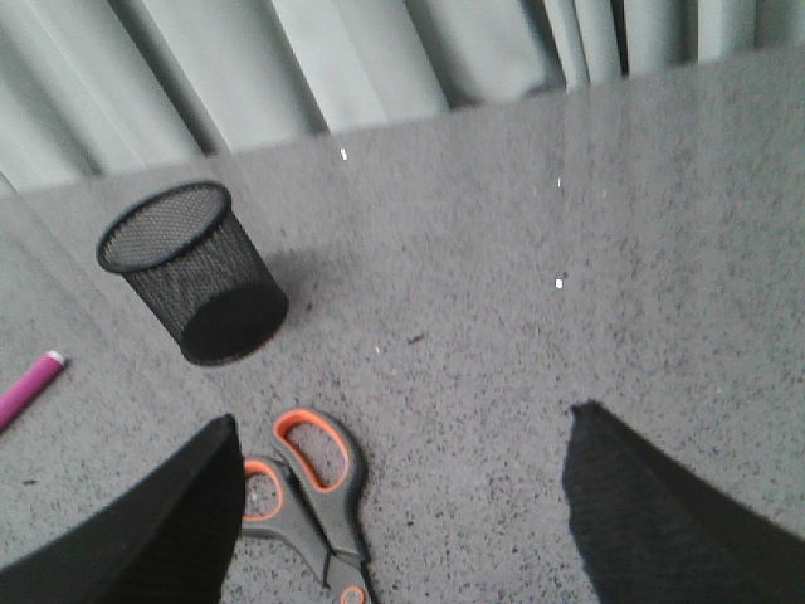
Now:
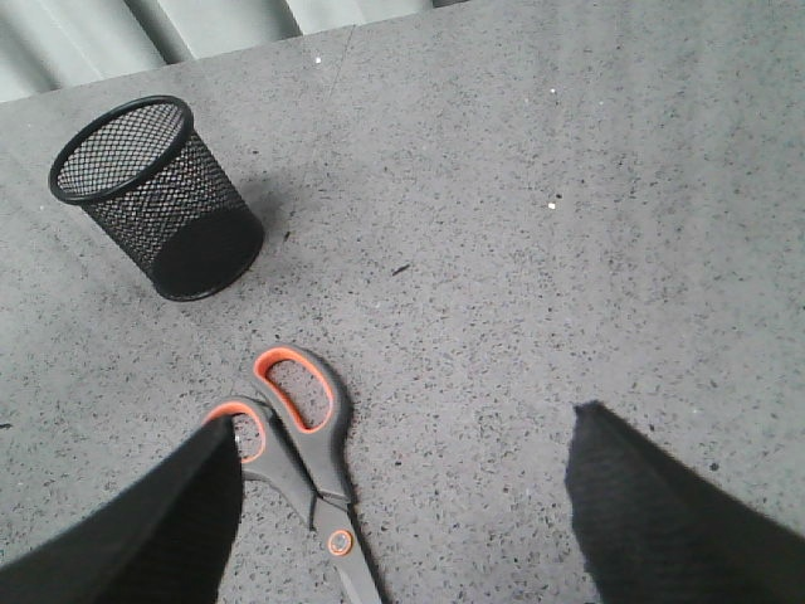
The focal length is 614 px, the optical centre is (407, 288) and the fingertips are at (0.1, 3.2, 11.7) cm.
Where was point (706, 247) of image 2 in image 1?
[704, 322]
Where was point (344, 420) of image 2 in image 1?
[358, 481]
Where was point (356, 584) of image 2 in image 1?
out of view
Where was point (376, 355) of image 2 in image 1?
[391, 419]
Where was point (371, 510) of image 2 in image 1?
[383, 568]
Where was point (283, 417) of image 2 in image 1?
[300, 476]
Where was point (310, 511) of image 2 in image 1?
[323, 568]
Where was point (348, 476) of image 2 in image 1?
[362, 535]
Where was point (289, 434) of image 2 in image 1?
[306, 493]
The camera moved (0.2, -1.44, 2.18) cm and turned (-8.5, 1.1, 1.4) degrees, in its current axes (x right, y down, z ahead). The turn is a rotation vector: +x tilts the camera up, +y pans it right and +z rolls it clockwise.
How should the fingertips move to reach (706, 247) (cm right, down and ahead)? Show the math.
Same point in image 1: (704, 322)
Lens distortion: small, but there's too little parallax to triangulate reliably
Depth ≈ 31.4 cm
Right of the camera ≈ 15.1 cm
Down from the camera ≈ -2.1 cm
Offset = (right, down, depth) − fingertips = (15.1, -2.1, 31.4) − (0.1, 3.2, 11.7) = (15.0, -5.3, 19.7) cm
Would the fingertips close on that exact spot? no
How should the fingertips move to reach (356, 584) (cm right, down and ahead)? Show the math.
Same point in image 1: out of view, so can't triangulate
Depth ≈ 25.3 cm
Right of the camera ≈ -2.1 cm
Down from the camera ≈ 12.0 cm
Offset = (right, down, depth) − fingertips = (-2.1, 12.0, 25.3) − (0.1, 3.2, 11.7) = (-2.2, 8.8, 13.6) cm
Would the fingertips close on that exact spot? no
